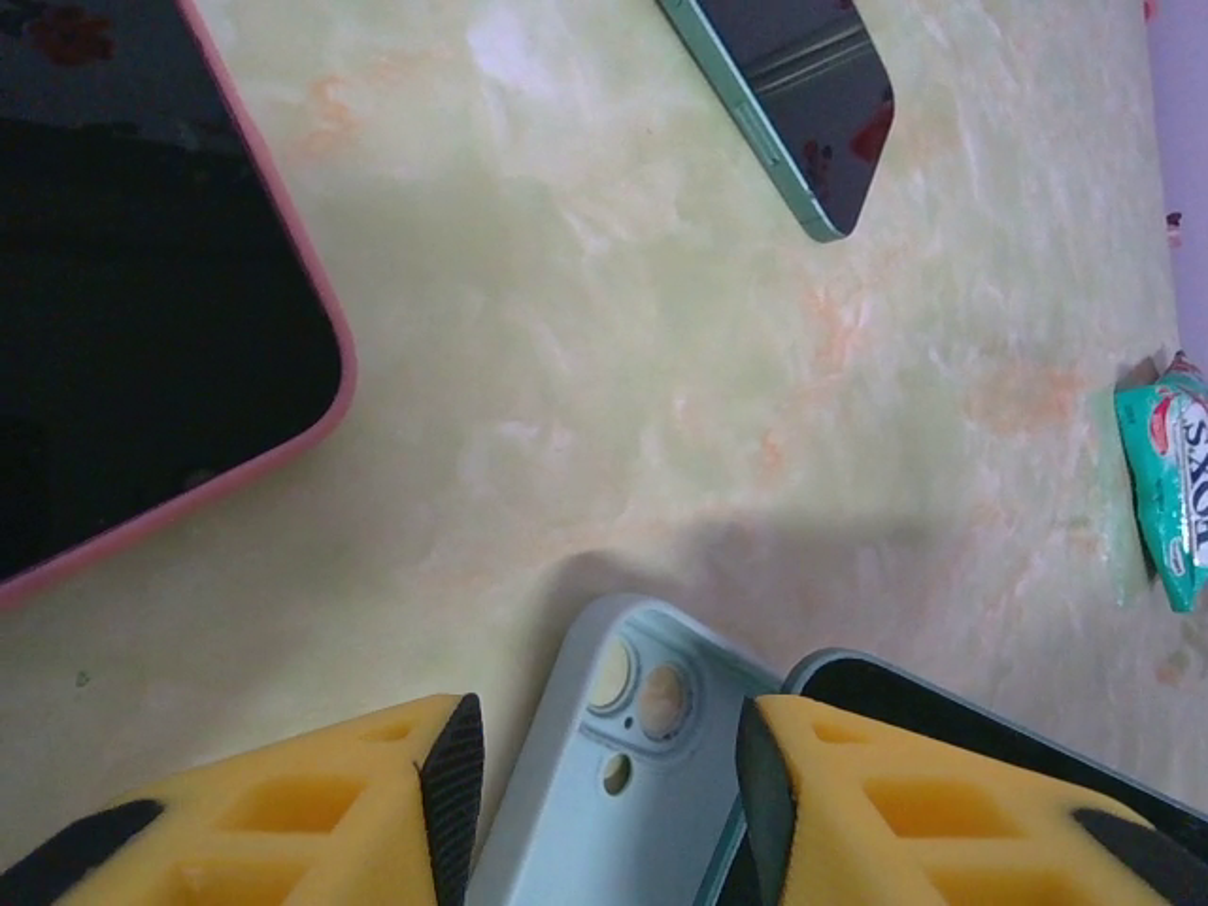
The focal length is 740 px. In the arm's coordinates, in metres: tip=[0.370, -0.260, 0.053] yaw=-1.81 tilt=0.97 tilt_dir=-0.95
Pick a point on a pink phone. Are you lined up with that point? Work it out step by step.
Pink phone: at (178, 344)
Where the gripper would land, going straight down: (457, 659)
Error right in the picture: about -0.048 m
Error up in the picture: about 0.041 m
Picture right, in the arm's axes = (cos(yaw), sin(yaw)) = (cos(-1.81), sin(-1.81)) = (-0.237, -0.972)
Picture up, in the arm's axes = (-sin(yaw), cos(yaw)) = (0.972, -0.237)
Move = error right * picture right + error up * picture up = -0.048 * (-0.237, -0.972) + 0.041 * (0.972, -0.237) = (0.051, 0.037) m
Target = tip + move = (0.370, -0.260) + (0.051, 0.037) = (0.421, -0.223) m
Distance to move = sqrt(0.051^2 + 0.037^2) = 0.063 m
Lined up (within 0.02 m)? 0.063 >= 0.02, so no
